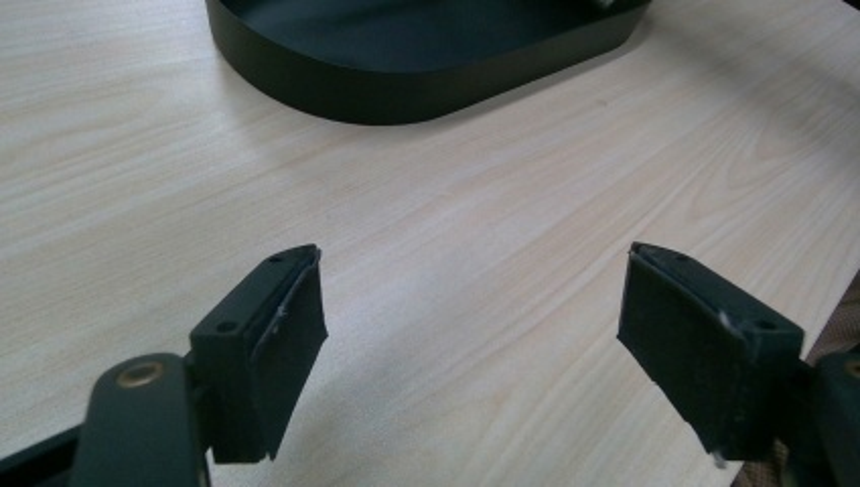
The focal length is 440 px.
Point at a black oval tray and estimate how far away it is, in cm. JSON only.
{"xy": [412, 78], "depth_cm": 18.3}
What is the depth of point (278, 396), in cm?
7.5
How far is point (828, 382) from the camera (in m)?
0.059
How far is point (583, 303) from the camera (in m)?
0.174
